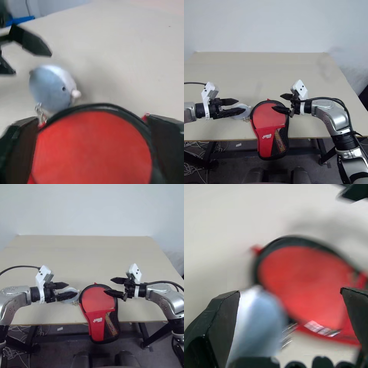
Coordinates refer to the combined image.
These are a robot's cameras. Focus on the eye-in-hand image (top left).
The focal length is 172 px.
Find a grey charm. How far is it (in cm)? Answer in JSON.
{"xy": [52, 88], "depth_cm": 24.7}
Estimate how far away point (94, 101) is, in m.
0.289
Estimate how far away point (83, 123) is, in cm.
23.7
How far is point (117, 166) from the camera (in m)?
0.187
